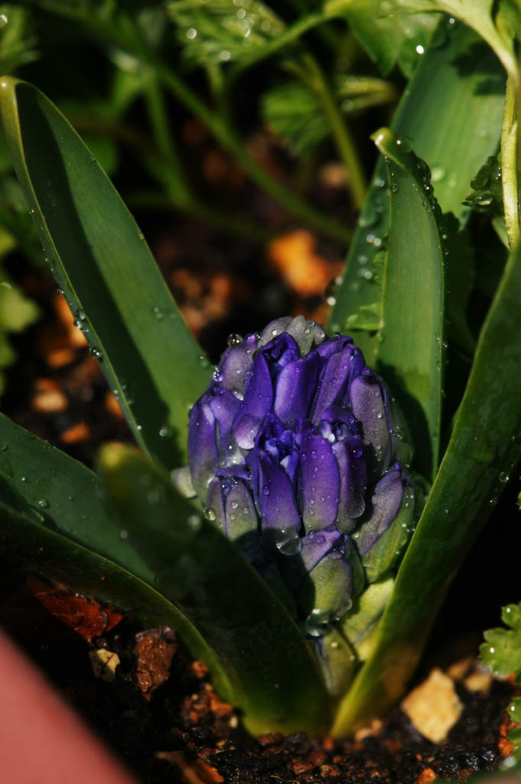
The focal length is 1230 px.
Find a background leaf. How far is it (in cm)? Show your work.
Pixel: (442, 142)
Edge pixels: (340, 331), (482, 44)
Size in the image = sqrt((482 - 340)^2 + (331 - 44)^2) = 320 px
Physical size ≈ 5.7 cm
Distance = focal length * physical size / size in the image = 1230 * 5.7 / 320 = 21.9 cm
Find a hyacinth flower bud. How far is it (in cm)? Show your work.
Pixel: (303, 469)
Edge pixels: (268, 325), (334, 689)
Size in the image = sqrt((334 - 268)^2 + (689 - 325)^2) = 370 px
Physical size ≈ 5.8 cm
Distance = focal length * physical size / size in the image = 1230 * 5.8 / 370 = 19.3 cm
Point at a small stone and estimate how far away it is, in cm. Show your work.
Pixel: (433, 707)
Edge pixels: (430, 740), (437, 668)
Size in the image = sqrt((437 - 430)^2 + (740 - 668)^2) = 72 px
Physical size ≈ 1.4 cm
Distance = focal length * physical size / size in the image = 1230 * 1.4 / 72 = 23.9 cm
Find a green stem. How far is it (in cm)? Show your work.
Pixel: (511, 165)
Edge pixels: (509, 76), (512, 249)
Size in the image = sqrt((512 - 509)^2 + (249 - 76)^2) = 173 px
Physical size ≈ 2.7 cm
Distance = focal length * physical size / size in the image = 1230 * 2.7 / 173 = 19.2 cm
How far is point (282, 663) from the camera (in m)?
0.200
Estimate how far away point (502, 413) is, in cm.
18.0
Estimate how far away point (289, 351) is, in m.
0.188
